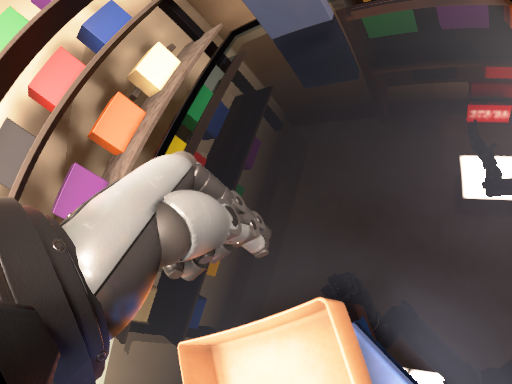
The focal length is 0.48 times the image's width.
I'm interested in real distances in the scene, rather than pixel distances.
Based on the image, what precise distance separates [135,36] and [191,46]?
29.08 inches

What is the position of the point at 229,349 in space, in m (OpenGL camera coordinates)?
(-0.032, -0.191, -0.251)

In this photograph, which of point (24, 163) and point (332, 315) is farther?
point (24, 163)

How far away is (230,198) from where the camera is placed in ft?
0.506

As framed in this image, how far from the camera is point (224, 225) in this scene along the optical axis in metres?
0.112

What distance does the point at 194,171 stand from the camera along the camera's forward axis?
126 millimetres

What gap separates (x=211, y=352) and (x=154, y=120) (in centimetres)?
113.9

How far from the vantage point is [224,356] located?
24.9 centimetres

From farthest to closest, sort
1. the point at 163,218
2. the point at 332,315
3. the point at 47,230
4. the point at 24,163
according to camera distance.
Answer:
the point at 24,163
the point at 332,315
the point at 163,218
the point at 47,230

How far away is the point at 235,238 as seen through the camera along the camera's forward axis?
0.461ft

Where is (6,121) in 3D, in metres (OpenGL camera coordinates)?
(-1.149, 0.325, -0.660)

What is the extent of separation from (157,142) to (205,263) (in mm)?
2125

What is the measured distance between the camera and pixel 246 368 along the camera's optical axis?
0.227 metres

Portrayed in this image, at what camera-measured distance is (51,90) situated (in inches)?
32.47

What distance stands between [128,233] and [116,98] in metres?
1.388

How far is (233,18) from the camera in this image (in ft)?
7.294

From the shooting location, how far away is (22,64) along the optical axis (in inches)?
29.11

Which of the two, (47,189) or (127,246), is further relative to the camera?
(47,189)

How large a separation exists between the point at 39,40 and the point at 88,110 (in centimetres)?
79.1

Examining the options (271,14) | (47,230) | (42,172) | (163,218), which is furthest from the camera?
(42,172)

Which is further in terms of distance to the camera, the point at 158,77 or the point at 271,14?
the point at 158,77

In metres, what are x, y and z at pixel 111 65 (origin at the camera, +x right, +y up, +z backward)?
(-1.212, 1.061, -1.597)

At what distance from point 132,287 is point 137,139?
4.124 feet
